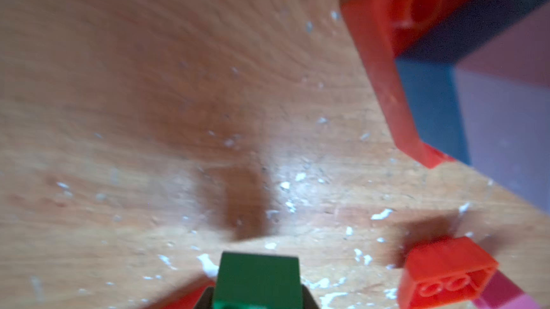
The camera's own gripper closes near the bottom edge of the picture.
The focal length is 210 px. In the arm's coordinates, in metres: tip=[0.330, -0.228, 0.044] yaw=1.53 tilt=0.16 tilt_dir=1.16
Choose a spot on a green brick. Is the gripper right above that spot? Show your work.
Green brick: at (257, 274)
Where the gripper would land: (253, 296)
Gap right in the picture ≈ 0.002 m
Gap up in the picture ≈ 0.015 m
Picture right, in the arm's axes = (cos(yaw), sin(yaw)) = (cos(1.53), sin(1.53)) = (0.041, 0.999)
Picture up, in the arm's axes = (-sin(yaw), cos(yaw)) = (-0.999, 0.041)
Move = gap right · picture right + gap up · picture up = 0.002 · (0.041, 0.999) + 0.015 · (-0.999, 0.041) = (-0.015, 0.003) m
Target = tip + move = (0.330, -0.228) + (-0.015, 0.003) = (0.315, -0.225) m
Distance to move = √((-0.015)² + 0.003²) = 0.015 m
Lined up (within 0.02 m)? 0.015 < 0.02, so yes
